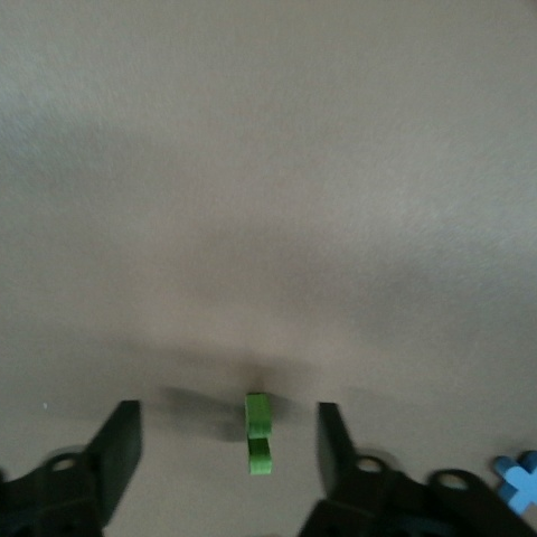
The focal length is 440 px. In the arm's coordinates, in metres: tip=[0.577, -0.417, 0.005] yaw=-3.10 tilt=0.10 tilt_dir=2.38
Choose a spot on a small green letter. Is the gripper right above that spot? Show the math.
Small green letter: at (257, 432)
Spot straight below the gripper: (227, 422)
Offset right in the image ≈ 0.010 m
Offset up in the image ≈ 0.005 m, after correcting for the viewing angle (in raw pixels, the point is below the landing spot)
Image right, in the arm's axes = (cos(yaw), sin(yaw)) = (cos(-3.10), sin(-3.10)) = (-0.999, -0.042)
Image up, in the arm's axes = (-sin(yaw), cos(yaw)) = (0.042, -0.999)
Move = offset right · image right + offset up · image up = 0.010 · (-0.999, -0.042) + 0.005 · (0.042, -0.999) = (-0.010, -0.005) m
Target = tip + move = (0.577, -0.417) + (-0.010, -0.005) = (0.567, -0.422) m
Distance to move = √((-0.010)² + (-0.005)²) = 0.011 m
Lined up (within 0.02 m)? 0.011 < 0.02, so yes
